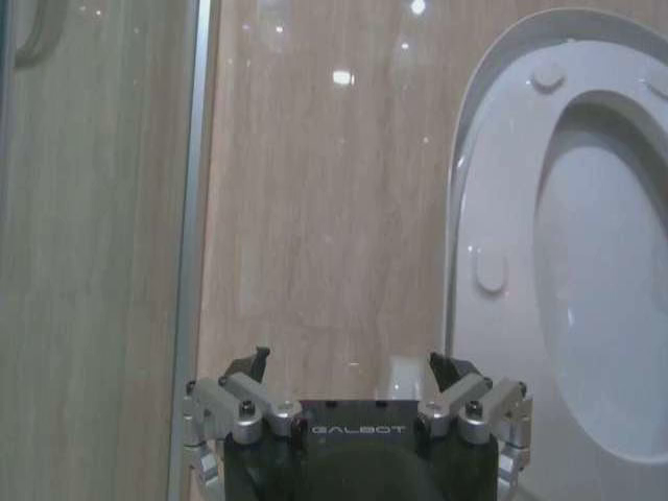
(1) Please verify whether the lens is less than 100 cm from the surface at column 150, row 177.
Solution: Yes
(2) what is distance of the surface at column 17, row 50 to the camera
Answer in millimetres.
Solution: Around 701 mm
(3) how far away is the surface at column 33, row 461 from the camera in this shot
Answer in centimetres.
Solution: Around 66.4 cm
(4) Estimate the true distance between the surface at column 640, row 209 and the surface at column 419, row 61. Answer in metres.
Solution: Around 0.444 m
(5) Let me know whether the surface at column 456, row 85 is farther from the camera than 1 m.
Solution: No
